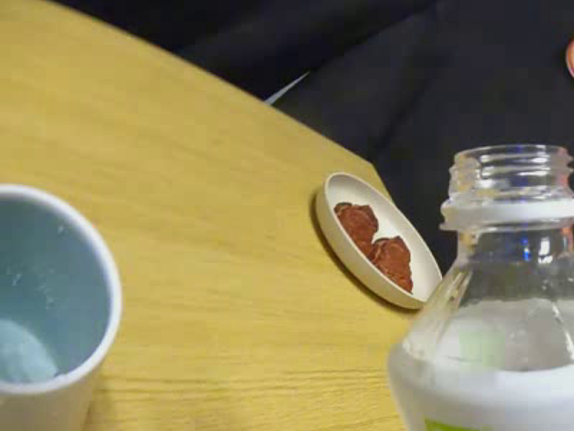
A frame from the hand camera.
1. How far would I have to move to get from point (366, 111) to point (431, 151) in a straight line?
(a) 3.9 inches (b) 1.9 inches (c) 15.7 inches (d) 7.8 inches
(d)
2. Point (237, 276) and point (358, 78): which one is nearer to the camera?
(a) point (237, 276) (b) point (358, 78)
(a)
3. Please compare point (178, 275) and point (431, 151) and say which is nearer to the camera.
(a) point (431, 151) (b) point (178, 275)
(b)
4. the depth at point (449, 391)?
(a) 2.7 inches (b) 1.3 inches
(a)
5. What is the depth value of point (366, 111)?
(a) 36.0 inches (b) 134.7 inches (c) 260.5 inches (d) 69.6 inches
(a)
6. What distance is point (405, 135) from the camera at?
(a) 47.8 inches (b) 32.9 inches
(b)
